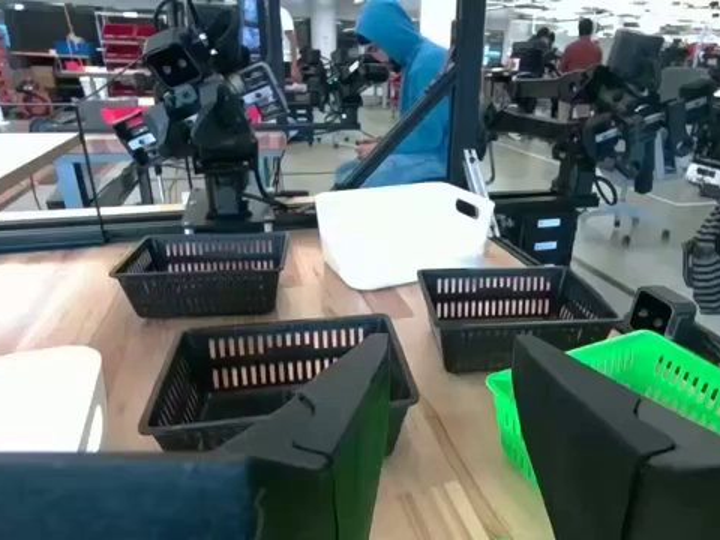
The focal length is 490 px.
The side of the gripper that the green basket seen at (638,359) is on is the right.
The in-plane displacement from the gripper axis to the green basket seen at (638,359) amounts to 15.5cm right and 12.7cm down.
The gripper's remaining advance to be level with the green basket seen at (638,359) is 22.1cm.
